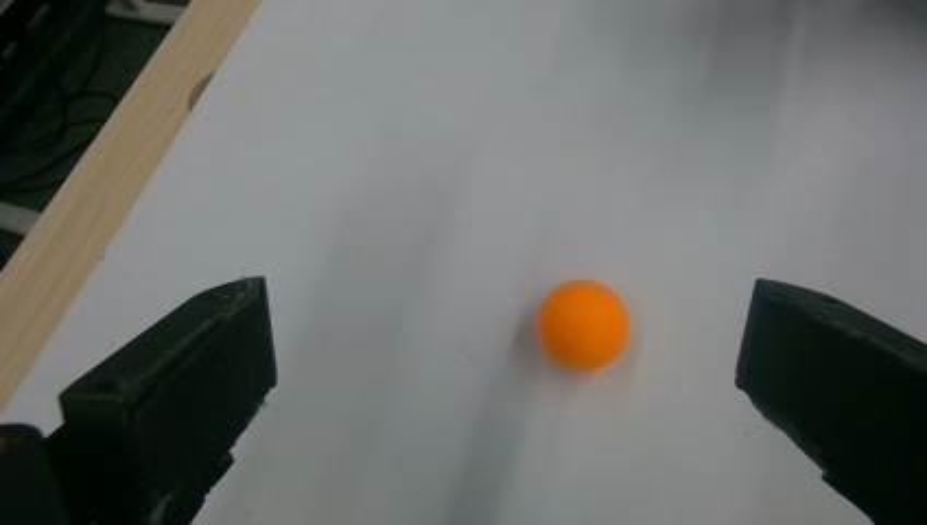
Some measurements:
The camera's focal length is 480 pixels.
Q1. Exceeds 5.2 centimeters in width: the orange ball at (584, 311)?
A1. no

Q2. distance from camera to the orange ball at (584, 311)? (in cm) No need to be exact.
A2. 20

